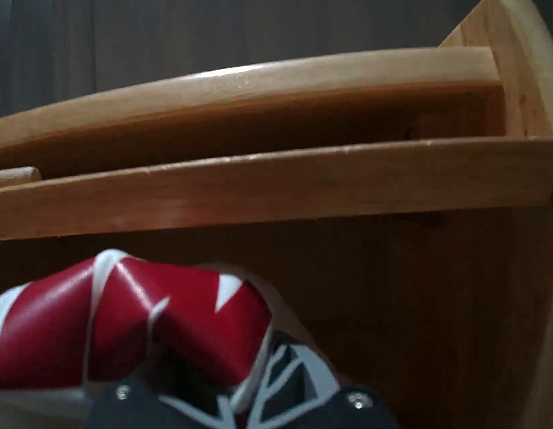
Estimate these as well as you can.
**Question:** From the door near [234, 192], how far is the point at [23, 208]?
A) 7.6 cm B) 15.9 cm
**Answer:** A)

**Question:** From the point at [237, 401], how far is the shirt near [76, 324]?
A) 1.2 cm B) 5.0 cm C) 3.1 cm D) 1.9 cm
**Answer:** B)

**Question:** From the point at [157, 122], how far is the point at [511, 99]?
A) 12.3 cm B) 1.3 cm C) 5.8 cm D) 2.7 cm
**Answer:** A)

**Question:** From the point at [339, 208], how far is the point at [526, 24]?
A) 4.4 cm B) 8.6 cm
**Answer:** B)

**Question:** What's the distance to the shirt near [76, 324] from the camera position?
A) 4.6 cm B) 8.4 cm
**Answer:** B)

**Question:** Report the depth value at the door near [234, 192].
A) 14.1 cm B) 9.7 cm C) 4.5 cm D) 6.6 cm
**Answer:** B)

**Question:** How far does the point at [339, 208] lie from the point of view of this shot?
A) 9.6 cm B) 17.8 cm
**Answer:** A)

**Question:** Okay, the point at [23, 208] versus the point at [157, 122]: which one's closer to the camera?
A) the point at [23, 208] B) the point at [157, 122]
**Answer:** A)

